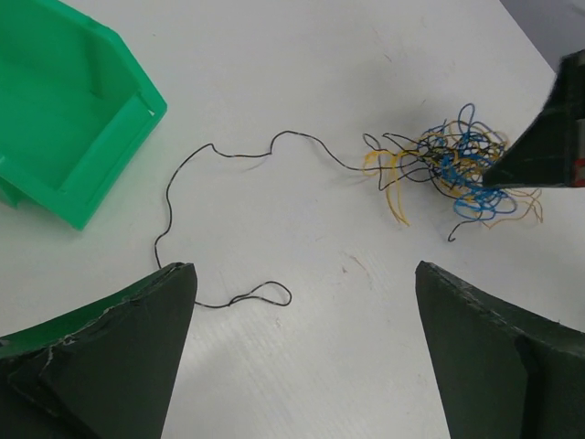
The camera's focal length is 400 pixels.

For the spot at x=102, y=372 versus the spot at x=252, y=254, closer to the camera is the spot at x=102, y=372.
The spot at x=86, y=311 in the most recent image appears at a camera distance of 3.8 in.
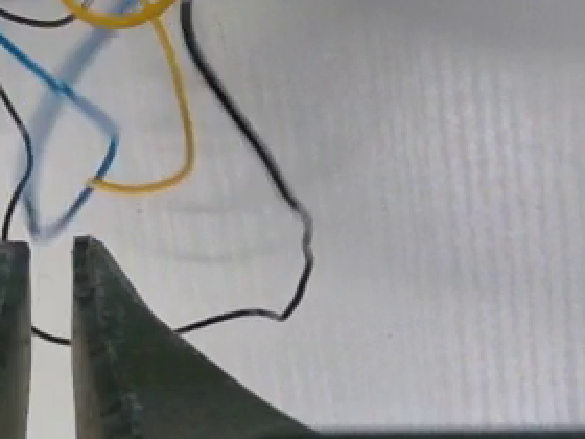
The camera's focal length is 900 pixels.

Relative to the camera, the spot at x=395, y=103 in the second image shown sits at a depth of 8.2 in.
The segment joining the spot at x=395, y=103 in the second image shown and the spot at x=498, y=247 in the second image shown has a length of 1.6 in.
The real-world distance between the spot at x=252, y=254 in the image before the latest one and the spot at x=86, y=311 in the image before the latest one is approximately 9.1 in.
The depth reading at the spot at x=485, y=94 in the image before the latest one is 20.0 in.
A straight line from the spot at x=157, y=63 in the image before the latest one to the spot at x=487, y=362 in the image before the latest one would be 14.4 in long.
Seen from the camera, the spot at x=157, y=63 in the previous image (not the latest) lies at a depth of 14.3 in.
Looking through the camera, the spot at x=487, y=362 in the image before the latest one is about 3.5 in away.
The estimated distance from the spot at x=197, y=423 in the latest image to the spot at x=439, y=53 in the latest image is 6.9 in.
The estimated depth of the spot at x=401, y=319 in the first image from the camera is 13.8 in.
